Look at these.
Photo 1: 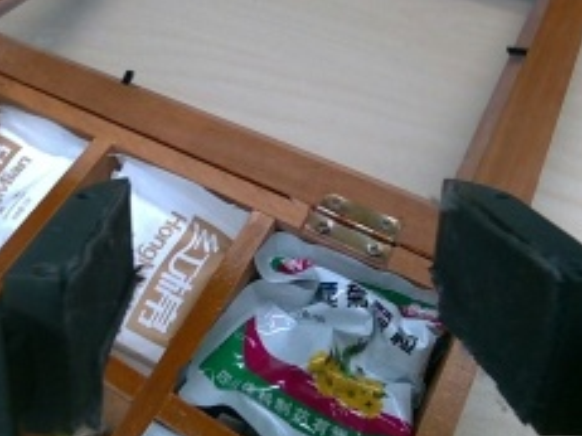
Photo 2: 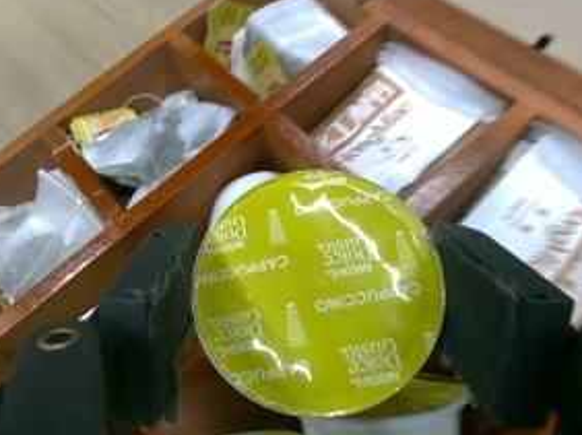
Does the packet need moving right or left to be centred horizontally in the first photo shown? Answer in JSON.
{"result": "right"}

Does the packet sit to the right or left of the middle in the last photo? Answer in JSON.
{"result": "right"}

